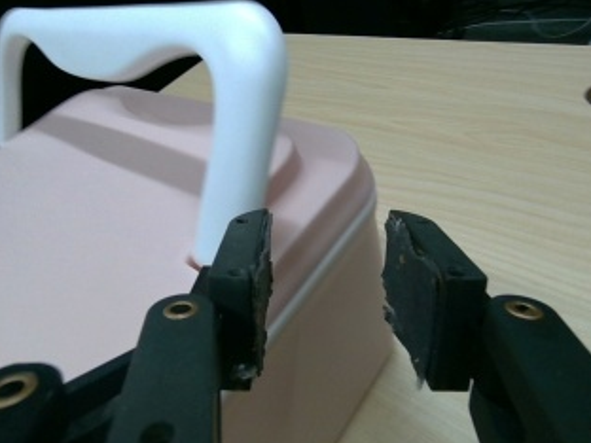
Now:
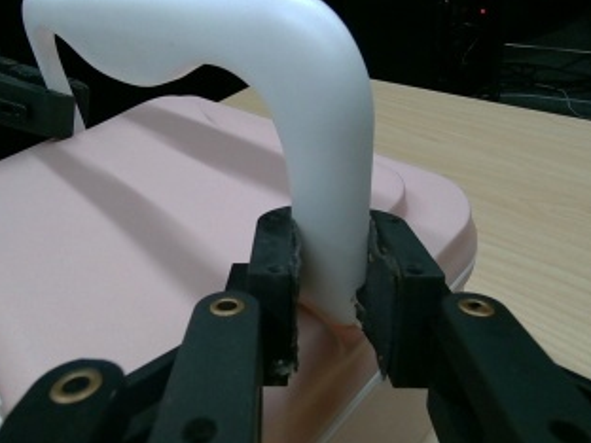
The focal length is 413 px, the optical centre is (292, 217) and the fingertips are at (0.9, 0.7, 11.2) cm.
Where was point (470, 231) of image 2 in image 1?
[362, 177]
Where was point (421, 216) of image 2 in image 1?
[315, 170]
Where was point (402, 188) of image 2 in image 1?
[291, 150]
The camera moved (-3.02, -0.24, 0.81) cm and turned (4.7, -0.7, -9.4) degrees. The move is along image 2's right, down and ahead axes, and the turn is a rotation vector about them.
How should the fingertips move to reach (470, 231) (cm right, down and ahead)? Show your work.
Match in image 1: (362, 177)
Lens distortion: small
Without the rotation = (362, 177) rotated by (-4.7, 0.7, 9.4) degrees = (370, 223)
Shift in x = 370 − 470 = -100 px
Pixels from centre = 370 − 292 = 78 px
Depth = (focal length × move right − pixels from centre × move ahead) / shift = (413 × (-3.02) − 78 × 0.81) / (-100) = (-1247.26 − 63.18) / (-100) = -1310.44 / (-100) = 13.1 cm
Right of the camera = (x − centre x) × depth / focal length = (470 − 292) × 13.1 / 413 = 5.6 cm
Down from the camera = (y − centre y) × depth / focal length = (231 − 217) × 13.1 / 413 = 0.4 cm
Offset = (right, down, depth) − fingertips = (5.6, 0.4, 13.1) − (0.9, 0.7, 11.2) = (4.7, -0.3, 1.9) cm
If I closed now, would that point be between the fingertips? no
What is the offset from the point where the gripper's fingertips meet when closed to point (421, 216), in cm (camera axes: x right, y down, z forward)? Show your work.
Match in image 1: (315, 170)
Lens distortion: small
Without the rotation = (315, 170) rotated by (-4.7, 0.7, 9.4) degrees = (324, 209)
Shift in x = 324 − 421 = -97 px
Pixels from centre = 324 − 292 = 32 px
Depth = (focal length × move right − pixels from centre × move ahead) / shift = (413 × (-3.02) − 32 × 0.81) / (-97) = (-1247.26 − 25.92) / (-97) = -1273.18 / (-97) = 13.1 cm
Right of the camera = (x − centre x) × depth / focal length = (421 − 292) × 13.1 / 413 = 4.1 cm
Down from the camera = (y − centre y) × depth / focal length = (216 − 217) × 13.1 / 413 = 0.0 cm
Offset = (right, down, depth) − fingertips = (4.1, 0.0, 13.1) − (0.9, 0.7, 11.2) = (3.2, -0.7, 1.9) cm
If I closed now, would that point be between the fingertips? no
